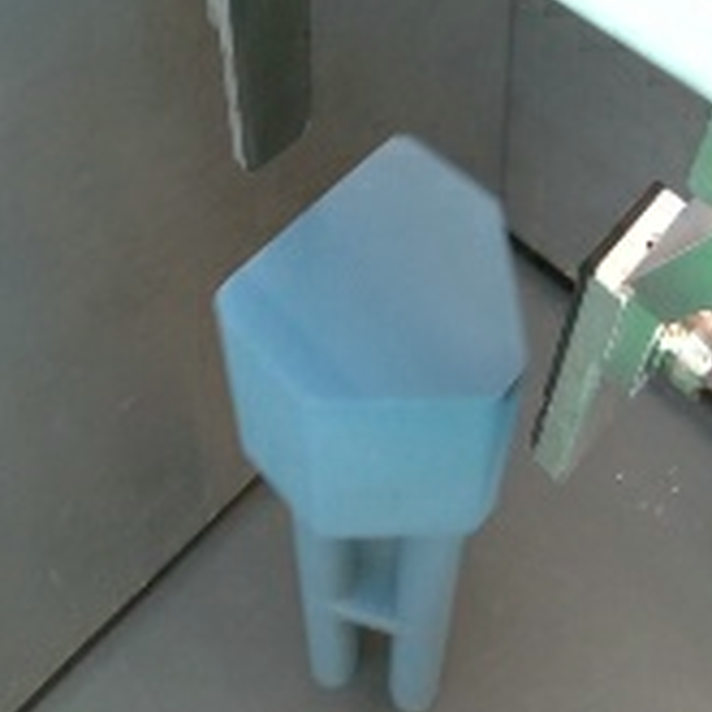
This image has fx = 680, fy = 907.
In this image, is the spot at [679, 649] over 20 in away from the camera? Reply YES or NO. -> NO
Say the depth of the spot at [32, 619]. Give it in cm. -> Looks like 24.5 cm.
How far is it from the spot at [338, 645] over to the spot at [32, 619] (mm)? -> Approximately 114 mm.
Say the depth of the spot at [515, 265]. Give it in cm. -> 37.0 cm.
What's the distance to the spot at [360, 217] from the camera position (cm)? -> The depth is 16.1 cm.
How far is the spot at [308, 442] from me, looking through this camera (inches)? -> Approximately 5.6 in.
